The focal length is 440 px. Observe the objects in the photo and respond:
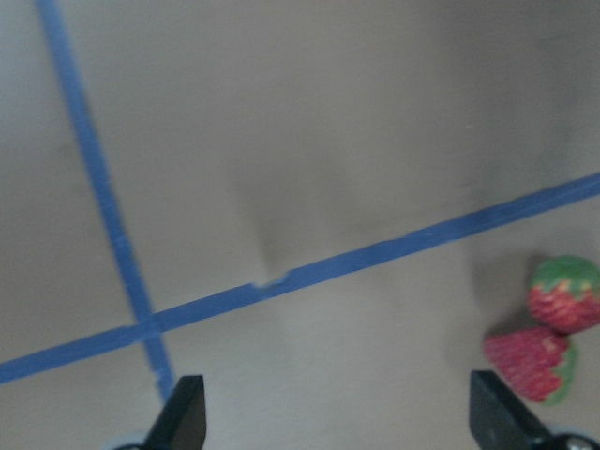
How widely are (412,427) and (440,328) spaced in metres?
0.051

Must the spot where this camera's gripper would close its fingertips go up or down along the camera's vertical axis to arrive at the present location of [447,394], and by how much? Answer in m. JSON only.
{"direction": "down", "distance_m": 0.022}

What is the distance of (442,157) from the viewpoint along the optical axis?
19.8 cm

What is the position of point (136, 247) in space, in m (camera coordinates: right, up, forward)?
(-0.077, -0.010, 0.204)

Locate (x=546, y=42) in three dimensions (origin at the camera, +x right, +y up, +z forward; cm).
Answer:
(10.9, 8.2, 19.3)

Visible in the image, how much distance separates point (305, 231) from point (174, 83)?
9.0 cm

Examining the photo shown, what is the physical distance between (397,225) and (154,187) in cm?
11.4

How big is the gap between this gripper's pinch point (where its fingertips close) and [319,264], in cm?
5.9

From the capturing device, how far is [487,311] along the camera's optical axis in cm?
20.4

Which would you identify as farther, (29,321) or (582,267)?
(29,321)

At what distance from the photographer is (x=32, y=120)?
0.201 metres

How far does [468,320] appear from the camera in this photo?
20.5cm

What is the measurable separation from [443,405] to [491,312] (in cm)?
5.0

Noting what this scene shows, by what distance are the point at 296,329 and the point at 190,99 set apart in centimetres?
11.7

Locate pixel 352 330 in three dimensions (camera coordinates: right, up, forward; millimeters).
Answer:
(24, -49, 206)

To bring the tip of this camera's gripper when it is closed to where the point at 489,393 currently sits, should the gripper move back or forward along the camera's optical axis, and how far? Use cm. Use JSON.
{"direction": "back", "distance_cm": 3.1}

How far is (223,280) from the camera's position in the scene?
205mm

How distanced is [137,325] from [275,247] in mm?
76

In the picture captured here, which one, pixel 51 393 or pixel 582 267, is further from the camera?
pixel 51 393

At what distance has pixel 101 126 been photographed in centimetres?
20.0

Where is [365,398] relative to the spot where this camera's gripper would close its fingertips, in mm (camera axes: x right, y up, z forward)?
(18, -25, 48)

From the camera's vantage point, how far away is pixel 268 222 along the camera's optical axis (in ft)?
0.663

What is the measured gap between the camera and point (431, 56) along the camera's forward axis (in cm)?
19.4

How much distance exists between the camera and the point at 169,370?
0.685 ft
